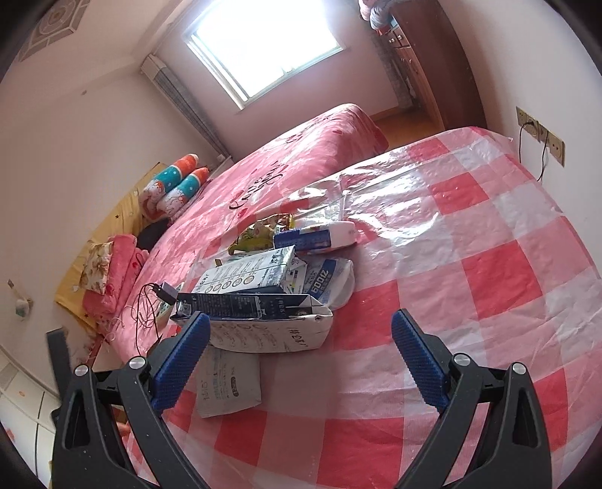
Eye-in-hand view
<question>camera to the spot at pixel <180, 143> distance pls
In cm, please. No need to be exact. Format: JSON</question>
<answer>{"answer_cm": 249}</answer>
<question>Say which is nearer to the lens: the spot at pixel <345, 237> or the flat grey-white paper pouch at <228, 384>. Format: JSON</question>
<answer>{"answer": "flat grey-white paper pouch at <228, 384>"}</answer>
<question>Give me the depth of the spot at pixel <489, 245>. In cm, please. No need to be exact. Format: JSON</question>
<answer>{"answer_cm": 14}</answer>
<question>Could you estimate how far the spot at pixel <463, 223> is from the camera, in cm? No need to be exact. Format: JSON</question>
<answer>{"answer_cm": 17}</answer>
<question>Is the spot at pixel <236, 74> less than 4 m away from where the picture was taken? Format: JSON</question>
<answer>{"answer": true}</answer>
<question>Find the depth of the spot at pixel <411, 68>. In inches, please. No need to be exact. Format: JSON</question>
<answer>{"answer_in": 44}</answer>
